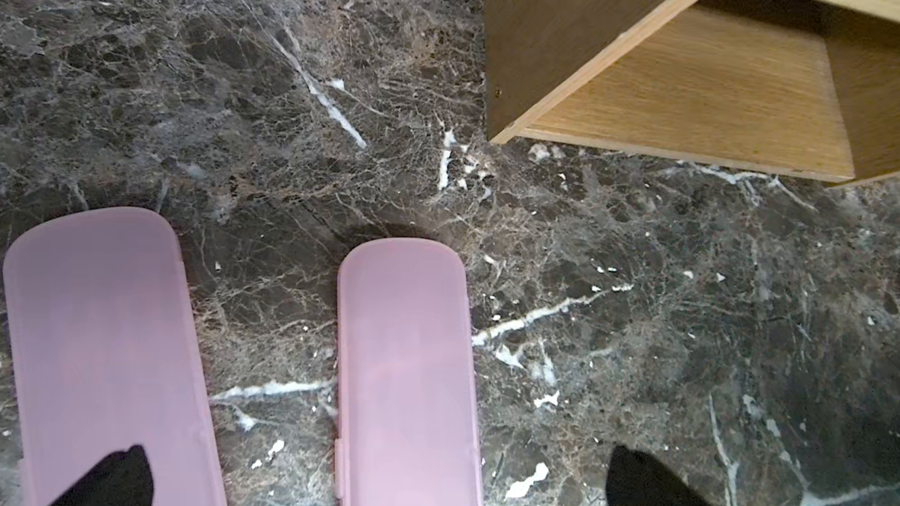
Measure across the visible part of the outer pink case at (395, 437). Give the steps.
Real size ≈ 7.4 cm
Opposite edges: (338, 440), (477, 434)
Apparent size = √((477 - 338)² + (440 - 434)²) = 139 px
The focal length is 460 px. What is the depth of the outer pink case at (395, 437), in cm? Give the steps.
Depth = focal length × real size / apparent size = 460 × 7.4 / 139 = 24.5 cm
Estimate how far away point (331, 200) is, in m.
0.272
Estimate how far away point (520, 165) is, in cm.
31.0
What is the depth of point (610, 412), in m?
0.286
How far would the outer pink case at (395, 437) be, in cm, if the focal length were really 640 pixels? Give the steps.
Depth = focal length × real size / apparent size = 640 × 7.4 / 139 = 34.1 cm
